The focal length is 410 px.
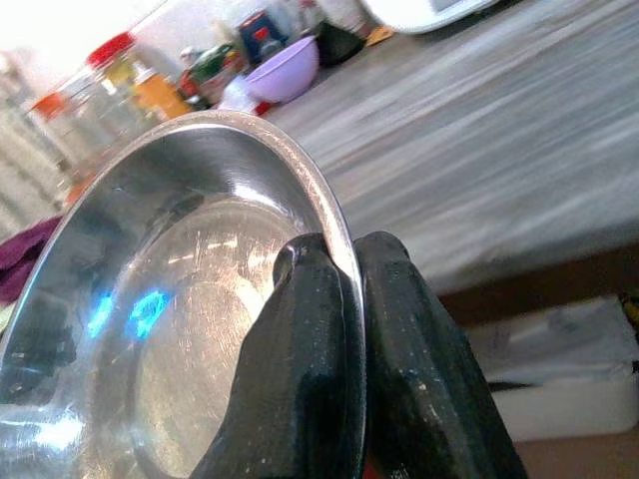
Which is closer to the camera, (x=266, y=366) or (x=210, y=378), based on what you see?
(x=266, y=366)

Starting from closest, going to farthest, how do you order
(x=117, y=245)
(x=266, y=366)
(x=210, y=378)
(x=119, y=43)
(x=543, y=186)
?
(x=266, y=366) → (x=210, y=378) → (x=117, y=245) → (x=543, y=186) → (x=119, y=43)

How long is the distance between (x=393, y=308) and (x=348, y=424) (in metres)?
0.021

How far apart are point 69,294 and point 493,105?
0.316m

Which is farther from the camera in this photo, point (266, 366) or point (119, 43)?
point (119, 43)

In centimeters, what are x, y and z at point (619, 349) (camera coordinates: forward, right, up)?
(58.7, 44.3, -16.9)

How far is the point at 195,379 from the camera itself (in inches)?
5.82

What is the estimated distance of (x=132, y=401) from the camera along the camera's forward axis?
0.165 meters

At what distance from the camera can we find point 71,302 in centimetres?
17.5

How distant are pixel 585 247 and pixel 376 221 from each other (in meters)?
0.127

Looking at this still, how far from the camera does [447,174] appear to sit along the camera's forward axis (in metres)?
0.278

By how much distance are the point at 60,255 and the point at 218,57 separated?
2.131 ft

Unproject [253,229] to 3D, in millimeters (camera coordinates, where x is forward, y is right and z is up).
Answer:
(152, -24, 2)

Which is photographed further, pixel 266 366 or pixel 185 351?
pixel 185 351

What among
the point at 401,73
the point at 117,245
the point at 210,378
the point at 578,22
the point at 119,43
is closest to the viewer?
the point at 210,378

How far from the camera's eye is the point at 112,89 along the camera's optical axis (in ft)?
2.868

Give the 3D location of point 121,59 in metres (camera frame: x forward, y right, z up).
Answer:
(0.822, -0.403, 0.360)

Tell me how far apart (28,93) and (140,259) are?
1011mm

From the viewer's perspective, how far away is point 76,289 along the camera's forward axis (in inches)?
6.90

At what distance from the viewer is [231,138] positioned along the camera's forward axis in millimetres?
128

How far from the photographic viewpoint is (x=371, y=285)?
75 millimetres

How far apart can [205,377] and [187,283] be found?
4.0 centimetres

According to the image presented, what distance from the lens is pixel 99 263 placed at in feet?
0.581
